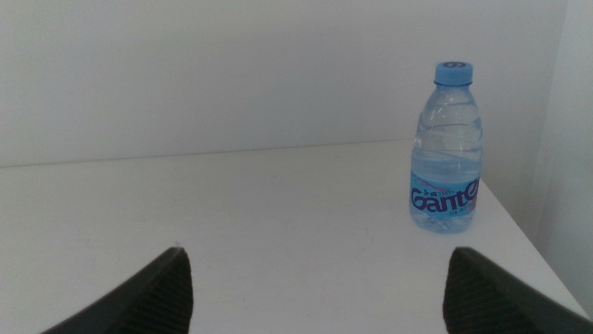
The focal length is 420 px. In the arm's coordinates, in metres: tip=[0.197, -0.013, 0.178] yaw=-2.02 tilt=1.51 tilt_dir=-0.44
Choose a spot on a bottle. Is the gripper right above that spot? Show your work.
Bottle: pixel (447, 139)
Spot straight below the gripper: below the image
Error right in the image: about 0.124 m
Error up in the image: about 0.261 m
Image right, in the arm's axes = (cos(yaw), sin(yaw)) = (cos(-2.02), sin(-2.02)) = (-0.434, -0.901)
Image up, in the arm's axes = (-sin(yaw), cos(yaw)) = (0.901, -0.434)
Move = error right * image right + error up * image up = 0.124 * (-0.434, -0.901) + 0.261 * (0.901, -0.434) = (0.181, -0.225) m
Target = tip + move = (0.197, -0.013) + (0.181, -0.225) = (0.378, -0.238) m
Distance to move = sqrt(0.181^2 + (-0.225)^2) = 0.289 m
Lined up (within 0.02 m)? 0.289 >= 0.02, so no
